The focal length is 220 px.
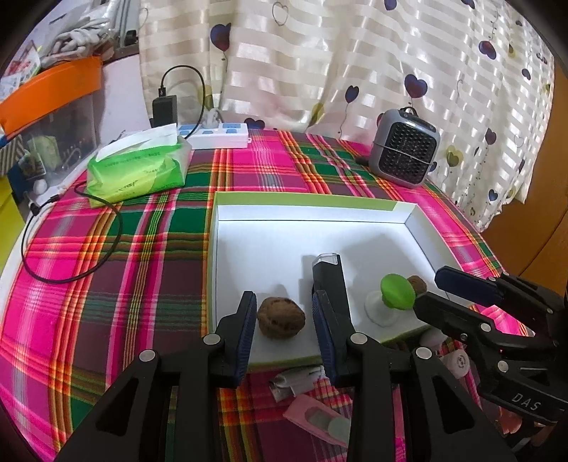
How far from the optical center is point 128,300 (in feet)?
0.453

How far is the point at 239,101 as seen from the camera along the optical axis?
1.231 feet

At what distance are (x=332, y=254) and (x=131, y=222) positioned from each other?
0.675 feet

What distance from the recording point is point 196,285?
0.530 ft

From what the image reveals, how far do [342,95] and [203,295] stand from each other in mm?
457

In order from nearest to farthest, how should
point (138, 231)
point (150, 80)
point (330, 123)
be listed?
1. point (138, 231)
2. point (150, 80)
3. point (330, 123)

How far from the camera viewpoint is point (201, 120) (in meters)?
0.348

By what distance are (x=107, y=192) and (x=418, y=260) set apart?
376mm

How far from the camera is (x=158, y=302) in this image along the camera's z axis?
144 mm

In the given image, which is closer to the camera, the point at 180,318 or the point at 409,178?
the point at 180,318

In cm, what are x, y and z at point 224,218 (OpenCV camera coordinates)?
(-5.9, -2.3, 21.1)

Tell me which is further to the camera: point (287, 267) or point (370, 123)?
point (370, 123)

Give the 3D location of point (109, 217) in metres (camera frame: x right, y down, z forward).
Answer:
(-0.200, -0.027, 0.191)

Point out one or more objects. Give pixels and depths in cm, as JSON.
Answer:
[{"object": "tray", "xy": [355, 207], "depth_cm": 23.1}, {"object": "walnut", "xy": [281, 319], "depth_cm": 12.9}, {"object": "white power strip", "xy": [220, 137], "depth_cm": 32.7}]

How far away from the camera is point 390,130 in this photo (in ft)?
0.987

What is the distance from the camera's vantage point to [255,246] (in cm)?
19.7

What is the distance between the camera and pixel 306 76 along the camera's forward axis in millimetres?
355

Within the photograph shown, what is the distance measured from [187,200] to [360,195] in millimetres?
235
